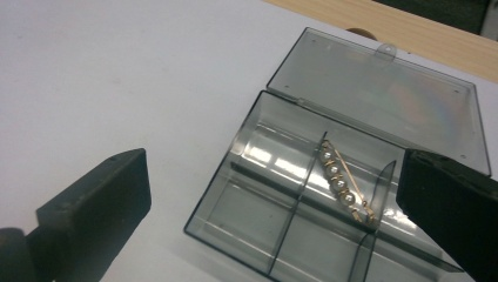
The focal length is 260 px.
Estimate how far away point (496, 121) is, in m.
0.246
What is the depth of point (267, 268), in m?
0.191
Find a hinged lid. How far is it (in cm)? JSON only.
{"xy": [412, 105], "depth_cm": 24.6}
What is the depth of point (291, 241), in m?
0.199
